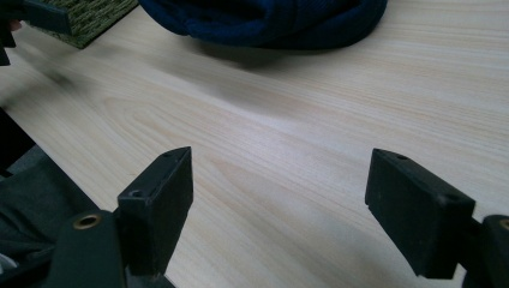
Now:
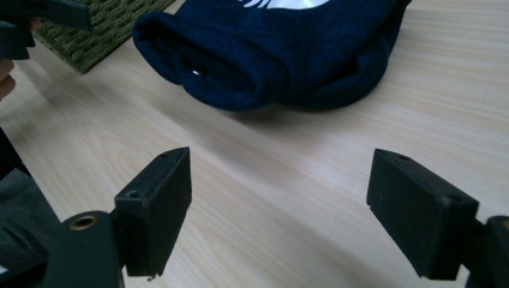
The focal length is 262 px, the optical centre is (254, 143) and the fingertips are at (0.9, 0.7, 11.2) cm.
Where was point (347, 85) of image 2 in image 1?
[351, 17]
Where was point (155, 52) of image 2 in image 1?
[159, 5]
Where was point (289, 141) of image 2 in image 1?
[296, 79]
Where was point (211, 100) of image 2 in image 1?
[221, 34]
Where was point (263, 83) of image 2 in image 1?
[273, 6]
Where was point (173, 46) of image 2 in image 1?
[176, 2]
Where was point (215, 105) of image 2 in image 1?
[224, 40]
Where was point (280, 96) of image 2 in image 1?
[287, 26]
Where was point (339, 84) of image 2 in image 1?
[343, 16]
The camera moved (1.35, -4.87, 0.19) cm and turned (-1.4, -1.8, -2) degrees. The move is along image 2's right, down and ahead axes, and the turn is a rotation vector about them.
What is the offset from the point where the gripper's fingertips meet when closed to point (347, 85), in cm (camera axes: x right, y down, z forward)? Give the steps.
In image 1: (351, 17)
Lens distortion: small
With the camera's turn undone = (351, 17) rotated by (1.4, 1.8, 2) degrees = (366, 11)
Shift in y = 11 - 85 = -74 px
Pixels from centre = 11 - 143 = -132 px
Depth = (focal length × move down - pixels from centre × move ahead) / shift = (262 × (-4.87) - (-132) × 0.19) / (-74) = (-1275.94 - (-25.08)) / (-74) = -1250.86 / (-74) = 16.9 cm
Right of the camera = (x - centre x) × depth / focal length = (347 - 254) × 16.9 / 262 = 6.0 cm
Down from the camera = (y - centre y) × depth / focal length = (85 - 143) × 16.9 / 262 = -3.7 cm
Offset = (right, down, depth) - fingertips = (6.0, -3.7, 16.9) - (0.9, 0.7, 11.2) = (5.1, -4.4, 5.7) cm
Is that point where the fingertips would close? no
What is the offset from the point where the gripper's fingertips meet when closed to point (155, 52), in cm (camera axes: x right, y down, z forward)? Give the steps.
In image 1: (159, 5)
Lens distortion: small
With the camera's turn undone = (159, 5) rotated by (1.4, 1.8, 2) degrees = (172, -5)
Shift in y = -5 - 52 = -57 px
Pixels from centre = -5 - 143 = -148 px
Depth = (focal length × move down - pixels from centre × move ahead) / shift = (262 × (-4.87) - (-148) × 0.19) / (-57) = (-1275.94 - (-28.12)) / (-57) = -1247.82 / (-57) = 21.9 cm
Right of the camera = (x - centre x) × depth / focal length = (155 - 254) × 21.9 / 262 = -8.3 cm
Down from the camera = (y - centre y) × depth / focal length = (52 - 143) × 21.9 / 262 = -7.6 cm
Offset = (right, down, depth) - fingertips = (-8.3, -7.6, 21.9) - (0.9, 0.7, 11.2) = (-9.2, -8.3, 10.7) cm
Is that point where the fingertips would close? no
